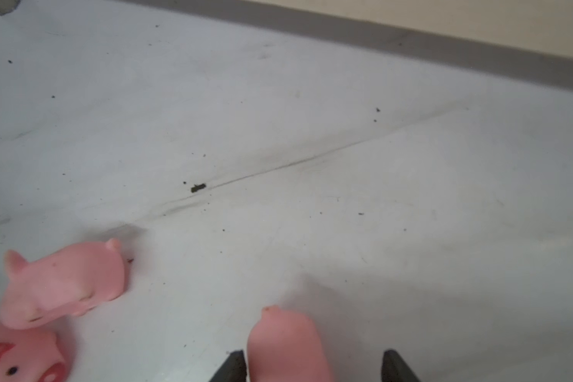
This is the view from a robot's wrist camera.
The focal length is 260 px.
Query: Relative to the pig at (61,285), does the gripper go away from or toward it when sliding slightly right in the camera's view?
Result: Away from
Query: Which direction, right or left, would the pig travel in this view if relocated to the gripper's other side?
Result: Right
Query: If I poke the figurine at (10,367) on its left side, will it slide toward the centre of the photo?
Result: Yes
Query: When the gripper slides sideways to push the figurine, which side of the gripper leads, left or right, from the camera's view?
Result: Left
